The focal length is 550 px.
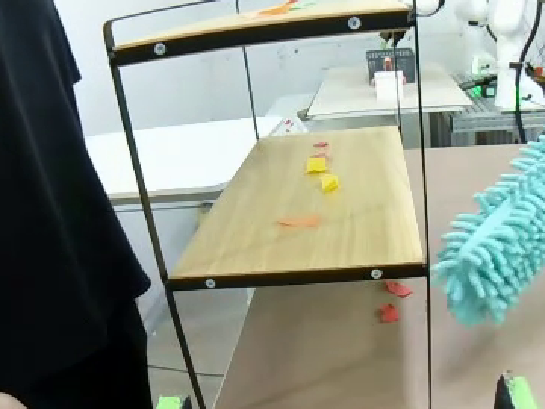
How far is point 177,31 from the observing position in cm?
36.6

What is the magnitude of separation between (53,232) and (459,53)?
9.996 ft

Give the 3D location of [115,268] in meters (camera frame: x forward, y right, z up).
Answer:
(0.733, -0.218, -0.086)

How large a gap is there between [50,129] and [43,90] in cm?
5.0

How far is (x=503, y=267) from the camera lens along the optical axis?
1.404 feet

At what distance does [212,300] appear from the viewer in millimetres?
2283

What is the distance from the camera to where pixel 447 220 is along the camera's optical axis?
802mm

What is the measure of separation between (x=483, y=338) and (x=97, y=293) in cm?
47.8

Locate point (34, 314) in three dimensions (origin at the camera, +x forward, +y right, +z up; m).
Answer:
(0.574, -0.273, -0.119)

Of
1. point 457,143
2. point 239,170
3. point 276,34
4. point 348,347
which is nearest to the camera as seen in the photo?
point 276,34

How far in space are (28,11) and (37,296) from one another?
13.60 inches

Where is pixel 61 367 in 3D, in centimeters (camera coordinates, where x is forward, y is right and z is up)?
(59.7, -25.4, -18.8)

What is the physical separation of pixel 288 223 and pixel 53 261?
292 mm

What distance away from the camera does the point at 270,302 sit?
26.43 inches

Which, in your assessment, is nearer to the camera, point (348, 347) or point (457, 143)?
point (348, 347)

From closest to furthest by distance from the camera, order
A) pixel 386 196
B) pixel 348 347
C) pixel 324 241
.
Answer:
1. pixel 324 241
2. pixel 386 196
3. pixel 348 347

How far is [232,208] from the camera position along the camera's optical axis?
53.1cm

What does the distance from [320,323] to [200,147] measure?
0.909 m

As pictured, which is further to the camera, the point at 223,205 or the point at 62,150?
the point at 62,150

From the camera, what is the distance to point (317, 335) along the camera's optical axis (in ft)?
1.936

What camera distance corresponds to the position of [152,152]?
4.887ft

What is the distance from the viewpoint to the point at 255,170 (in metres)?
0.633

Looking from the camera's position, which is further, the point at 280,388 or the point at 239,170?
the point at 239,170
